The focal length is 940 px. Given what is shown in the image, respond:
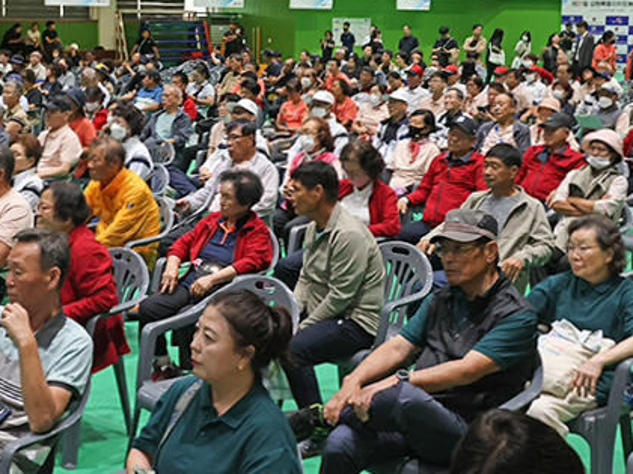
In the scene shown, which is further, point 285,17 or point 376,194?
point 285,17

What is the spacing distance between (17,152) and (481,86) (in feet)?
23.1

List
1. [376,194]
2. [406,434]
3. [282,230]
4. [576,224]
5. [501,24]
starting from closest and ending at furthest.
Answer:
1. [406,434]
2. [576,224]
3. [376,194]
4. [282,230]
5. [501,24]

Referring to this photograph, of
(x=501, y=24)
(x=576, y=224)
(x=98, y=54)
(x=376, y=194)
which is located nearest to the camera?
(x=576, y=224)

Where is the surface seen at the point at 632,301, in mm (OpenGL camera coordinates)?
(1199, -240, -3823)

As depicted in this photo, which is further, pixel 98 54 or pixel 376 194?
pixel 98 54

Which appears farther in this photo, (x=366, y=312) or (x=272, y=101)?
(x=272, y=101)

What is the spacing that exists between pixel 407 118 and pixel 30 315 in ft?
18.9

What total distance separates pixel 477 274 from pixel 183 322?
4.70ft

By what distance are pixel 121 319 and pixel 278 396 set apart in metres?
0.80

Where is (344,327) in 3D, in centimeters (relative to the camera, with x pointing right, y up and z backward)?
(11, -38, -414)

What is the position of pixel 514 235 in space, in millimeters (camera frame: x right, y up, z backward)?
(1025, 17, -5115)

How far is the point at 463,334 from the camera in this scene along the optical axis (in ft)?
11.1

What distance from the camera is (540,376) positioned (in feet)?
11.2

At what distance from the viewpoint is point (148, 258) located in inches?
212

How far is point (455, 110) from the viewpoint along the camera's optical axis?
9.20 metres

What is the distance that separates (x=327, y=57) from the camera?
22.3 meters

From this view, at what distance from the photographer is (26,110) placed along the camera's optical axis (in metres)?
9.85

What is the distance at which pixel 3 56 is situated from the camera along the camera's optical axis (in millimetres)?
16984

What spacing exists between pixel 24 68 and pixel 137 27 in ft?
30.7

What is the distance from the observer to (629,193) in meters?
7.35

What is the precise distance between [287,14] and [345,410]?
2220 cm

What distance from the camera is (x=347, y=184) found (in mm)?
5867
